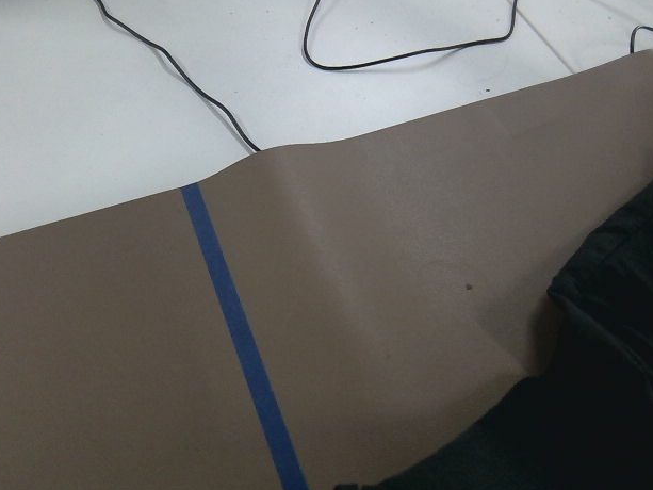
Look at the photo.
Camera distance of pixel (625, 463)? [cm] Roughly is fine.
22 cm

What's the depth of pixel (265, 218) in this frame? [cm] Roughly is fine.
28 cm

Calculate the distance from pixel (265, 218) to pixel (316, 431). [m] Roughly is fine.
0.12 m

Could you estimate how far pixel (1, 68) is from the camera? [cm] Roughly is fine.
47 cm

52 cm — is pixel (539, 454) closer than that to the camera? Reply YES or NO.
YES

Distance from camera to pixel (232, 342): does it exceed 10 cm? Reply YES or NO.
YES

